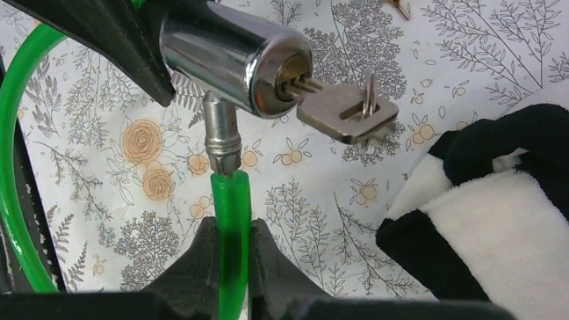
(1) how wide the cylinder at pixel (x=226, y=47) is?
Solution: 2.0cm.
(2) Range to the cylinder at pixel (x=226, y=47)?
(A) 2.2cm
(B) 1.1cm
(C) 8.8cm
(D) 4.4cm
Solution: C
